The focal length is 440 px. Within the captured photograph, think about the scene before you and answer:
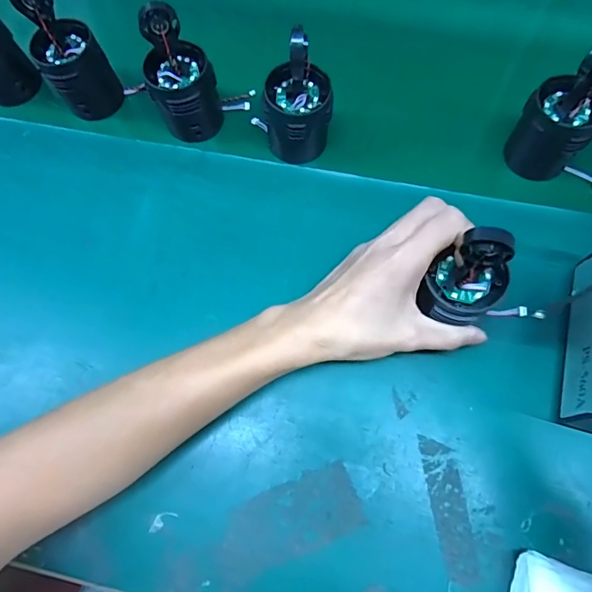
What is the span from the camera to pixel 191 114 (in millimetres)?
389

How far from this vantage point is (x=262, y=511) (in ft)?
1.01

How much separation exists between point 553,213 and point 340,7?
2.574 ft

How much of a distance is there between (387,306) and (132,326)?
0.683 feet

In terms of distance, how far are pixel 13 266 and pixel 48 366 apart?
0.10 meters

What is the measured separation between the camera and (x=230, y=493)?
0.31 m

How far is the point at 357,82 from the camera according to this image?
0.93 metres

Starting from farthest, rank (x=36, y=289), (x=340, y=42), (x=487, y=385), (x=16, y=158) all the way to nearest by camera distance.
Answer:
1. (x=340, y=42)
2. (x=16, y=158)
3. (x=36, y=289)
4. (x=487, y=385)

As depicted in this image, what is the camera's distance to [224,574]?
0.29m

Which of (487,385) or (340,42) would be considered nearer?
(487,385)

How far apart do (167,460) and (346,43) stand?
893 mm

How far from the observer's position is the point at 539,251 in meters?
0.35

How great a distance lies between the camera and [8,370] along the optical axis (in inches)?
13.69

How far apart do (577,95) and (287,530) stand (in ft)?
1.25

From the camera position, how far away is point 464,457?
0.32m

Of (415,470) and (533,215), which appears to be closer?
(415,470)

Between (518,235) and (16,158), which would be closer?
(518,235)

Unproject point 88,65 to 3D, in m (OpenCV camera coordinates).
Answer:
(-0.181, -0.202, 0.388)

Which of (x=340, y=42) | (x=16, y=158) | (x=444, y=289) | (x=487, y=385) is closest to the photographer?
(x=444, y=289)

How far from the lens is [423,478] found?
311 mm

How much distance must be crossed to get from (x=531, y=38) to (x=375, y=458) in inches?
29.20

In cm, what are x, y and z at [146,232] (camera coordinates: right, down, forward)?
(-13.1, -5.5, 38.9)

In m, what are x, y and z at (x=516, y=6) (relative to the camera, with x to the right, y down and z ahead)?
(0.352, -0.462, 0.709)
